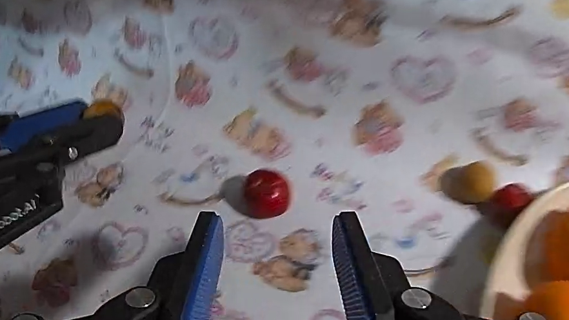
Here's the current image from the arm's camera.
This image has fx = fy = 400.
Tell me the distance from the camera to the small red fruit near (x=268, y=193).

Approximately 204 mm.

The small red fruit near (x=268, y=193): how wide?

Approximately 24 mm.

